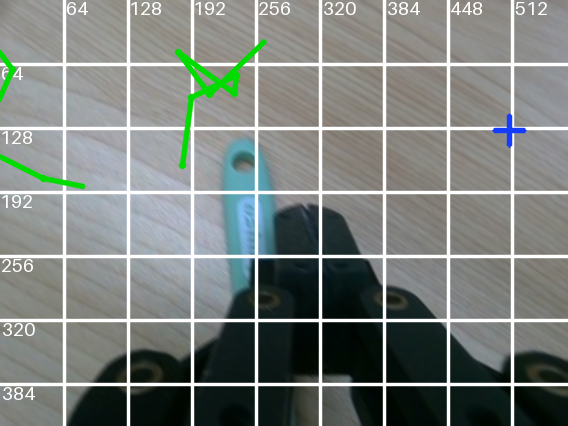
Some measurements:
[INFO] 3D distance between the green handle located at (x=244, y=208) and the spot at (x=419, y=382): 7.4 cm
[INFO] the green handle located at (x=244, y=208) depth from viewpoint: 11.5 cm
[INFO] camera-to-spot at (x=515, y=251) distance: 12.3 cm
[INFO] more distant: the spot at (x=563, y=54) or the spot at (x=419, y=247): The spot at (x=563, y=54)
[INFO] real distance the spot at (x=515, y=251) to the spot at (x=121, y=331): 12.2 cm
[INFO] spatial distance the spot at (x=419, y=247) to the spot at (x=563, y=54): 10.2 cm
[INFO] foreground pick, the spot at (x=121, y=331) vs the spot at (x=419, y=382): The spot at (x=419, y=382)
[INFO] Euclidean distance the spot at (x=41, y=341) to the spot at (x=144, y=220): 4.3 cm
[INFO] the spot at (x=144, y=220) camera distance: 11.8 cm
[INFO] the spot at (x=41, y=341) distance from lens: 10.5 cm
